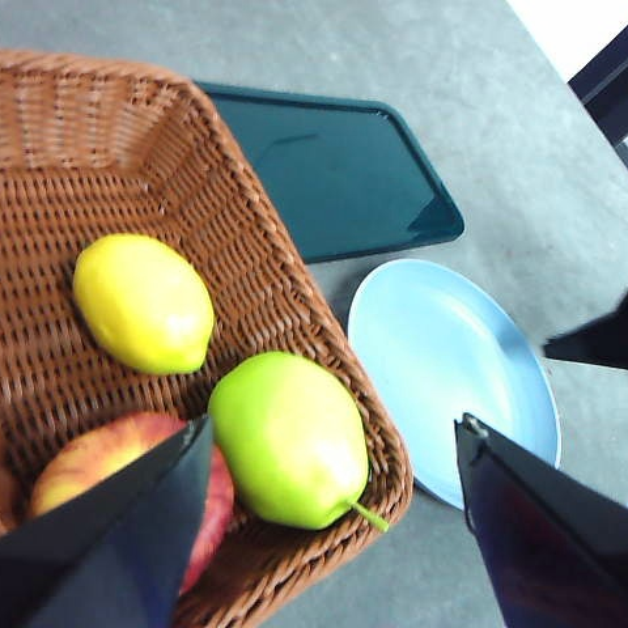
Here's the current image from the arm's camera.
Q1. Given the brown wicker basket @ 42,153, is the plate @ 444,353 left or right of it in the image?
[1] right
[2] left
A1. [1] right

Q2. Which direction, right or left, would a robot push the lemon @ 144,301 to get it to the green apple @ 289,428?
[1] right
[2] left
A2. [1] right

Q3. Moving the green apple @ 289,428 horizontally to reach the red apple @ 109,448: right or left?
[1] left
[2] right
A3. [1] left

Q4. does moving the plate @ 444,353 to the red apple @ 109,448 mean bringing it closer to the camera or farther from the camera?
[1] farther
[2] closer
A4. [2] closer

